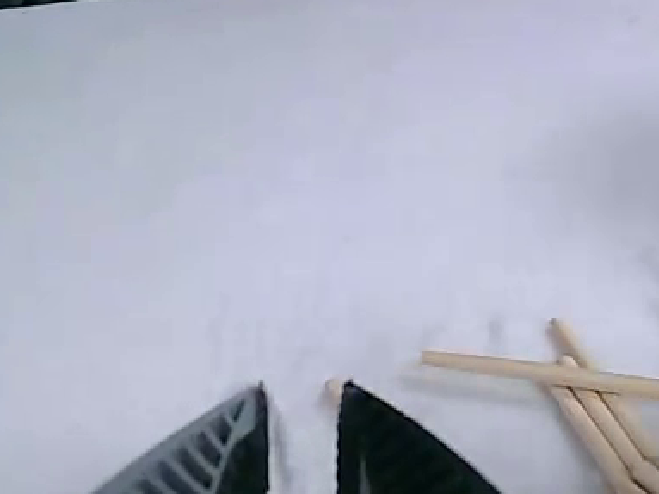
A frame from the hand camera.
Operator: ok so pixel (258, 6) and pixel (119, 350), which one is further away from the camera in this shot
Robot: pixel (258, 6)
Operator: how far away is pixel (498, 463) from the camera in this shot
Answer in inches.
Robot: 8.4 in
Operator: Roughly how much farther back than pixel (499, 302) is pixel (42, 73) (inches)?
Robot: 7.1 in
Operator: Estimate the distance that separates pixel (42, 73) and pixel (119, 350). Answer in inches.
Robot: 9.0 in
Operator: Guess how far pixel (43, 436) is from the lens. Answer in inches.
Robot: 9.9 in
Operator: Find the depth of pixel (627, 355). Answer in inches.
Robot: 9.2 in
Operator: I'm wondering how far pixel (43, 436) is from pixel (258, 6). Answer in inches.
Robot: 11.1 in
